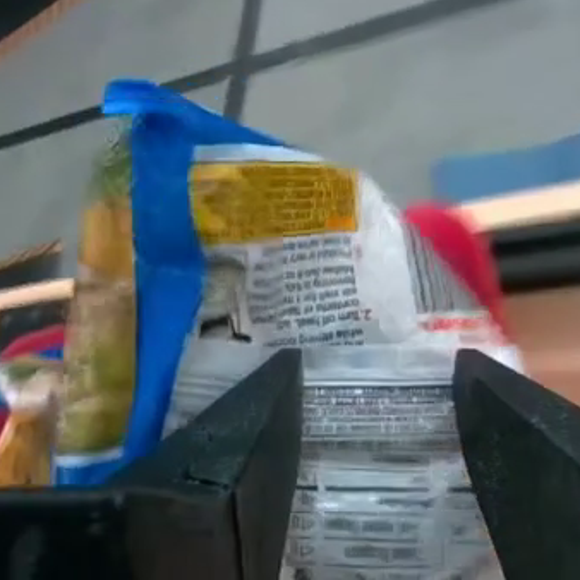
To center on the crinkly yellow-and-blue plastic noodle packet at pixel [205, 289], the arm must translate left.
